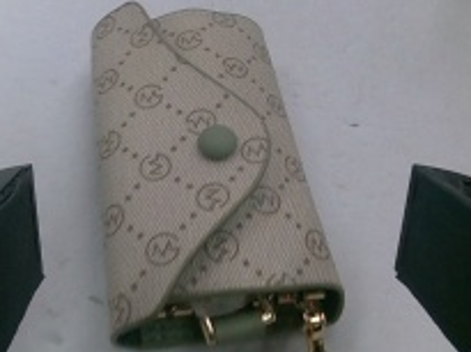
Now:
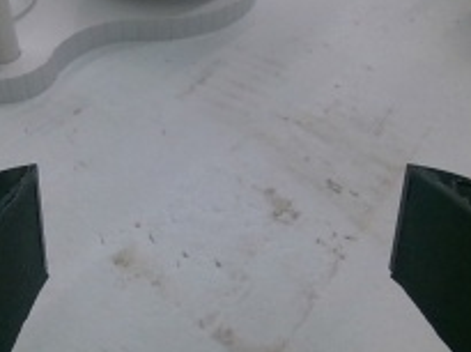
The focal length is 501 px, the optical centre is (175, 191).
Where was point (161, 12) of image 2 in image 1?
out of view
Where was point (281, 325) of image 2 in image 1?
out of view
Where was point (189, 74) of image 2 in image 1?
out of view
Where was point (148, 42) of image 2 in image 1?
out of view
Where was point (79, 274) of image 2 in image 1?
out of view
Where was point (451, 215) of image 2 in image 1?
on the gripper
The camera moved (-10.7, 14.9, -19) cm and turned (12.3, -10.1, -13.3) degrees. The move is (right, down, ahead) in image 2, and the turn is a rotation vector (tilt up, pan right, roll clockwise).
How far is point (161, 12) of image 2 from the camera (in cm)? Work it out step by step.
Match in image 1: out of view, so can't triangulate
Depth by eye ≈ 31.8 cm
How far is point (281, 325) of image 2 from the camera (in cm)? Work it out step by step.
Match in image 1: out of view, so can't triangulate
Depth by eye ≈ 18.8 cm
